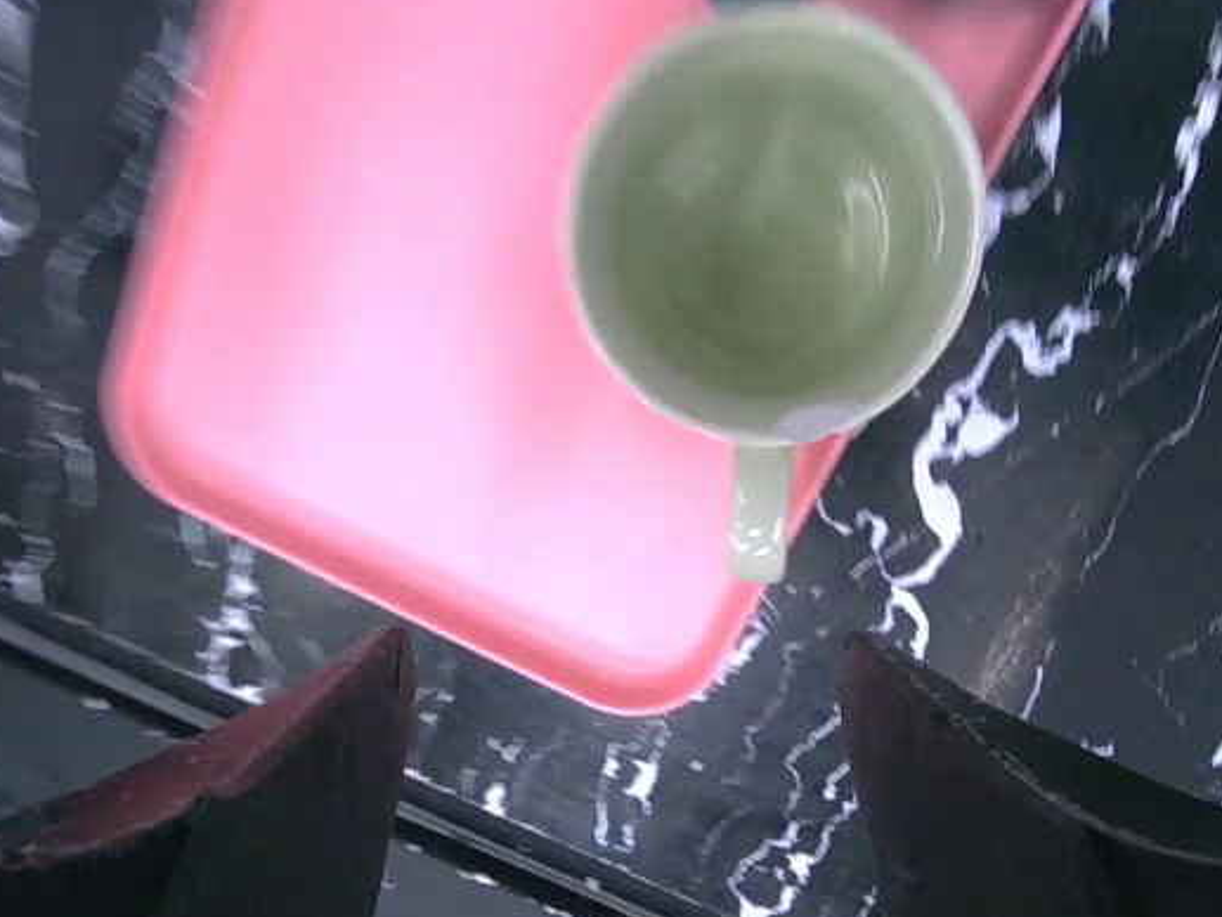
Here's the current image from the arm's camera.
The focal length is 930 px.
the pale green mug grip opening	8.3 centimetres
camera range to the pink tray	29.4 centimetres
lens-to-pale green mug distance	26.6 centimetres
